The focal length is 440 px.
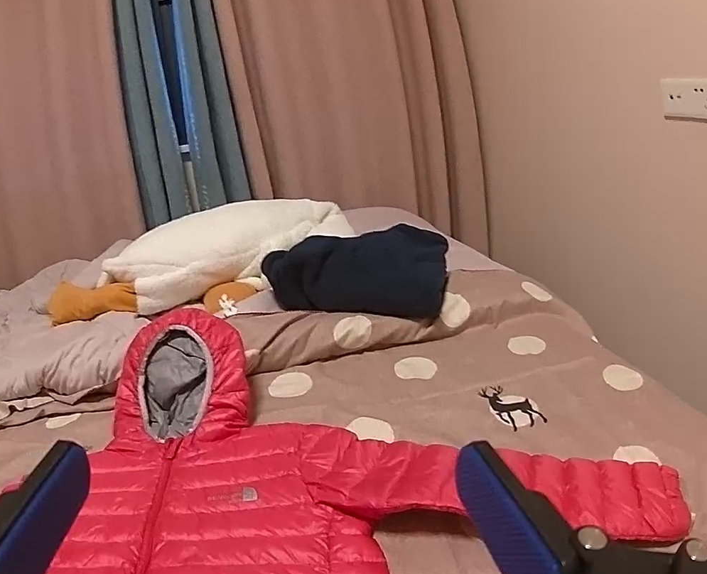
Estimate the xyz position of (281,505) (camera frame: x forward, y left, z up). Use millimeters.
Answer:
(392, 67, -218)

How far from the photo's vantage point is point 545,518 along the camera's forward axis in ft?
0.263

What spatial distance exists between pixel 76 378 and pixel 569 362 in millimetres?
822

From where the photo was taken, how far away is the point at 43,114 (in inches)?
47.16

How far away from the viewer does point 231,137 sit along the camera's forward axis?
1368 mm

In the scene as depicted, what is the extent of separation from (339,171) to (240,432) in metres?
1.155

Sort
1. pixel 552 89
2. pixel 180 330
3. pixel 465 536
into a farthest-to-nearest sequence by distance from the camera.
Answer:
1. pixel 552 89
2. pixel 180 330
3. pixel 465 536

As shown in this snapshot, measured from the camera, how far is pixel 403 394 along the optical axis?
0.611 metres

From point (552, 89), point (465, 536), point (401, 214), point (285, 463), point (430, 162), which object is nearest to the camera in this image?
point (465, 536)

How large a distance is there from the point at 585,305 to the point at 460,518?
106.3 centimetres

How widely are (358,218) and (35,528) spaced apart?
1.313 metres

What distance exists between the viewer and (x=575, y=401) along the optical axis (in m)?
0.528

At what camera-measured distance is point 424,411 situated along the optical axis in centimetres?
56.2

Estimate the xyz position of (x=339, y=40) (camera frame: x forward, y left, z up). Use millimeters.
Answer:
(1375, 14, 878)

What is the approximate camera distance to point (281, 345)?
27.67 inches

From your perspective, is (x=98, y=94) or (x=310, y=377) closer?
(x=310, y=377)

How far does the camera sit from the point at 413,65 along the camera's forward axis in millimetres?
1465

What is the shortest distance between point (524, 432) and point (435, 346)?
271 mm

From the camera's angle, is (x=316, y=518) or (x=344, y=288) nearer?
(x=316, y=518)

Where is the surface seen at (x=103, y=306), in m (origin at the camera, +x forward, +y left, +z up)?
(0.809, 0.523, -0.035)

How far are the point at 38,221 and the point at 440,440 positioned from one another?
61.58 inches

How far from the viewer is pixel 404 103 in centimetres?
149.3

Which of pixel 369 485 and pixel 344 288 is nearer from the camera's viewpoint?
pixel 369 485
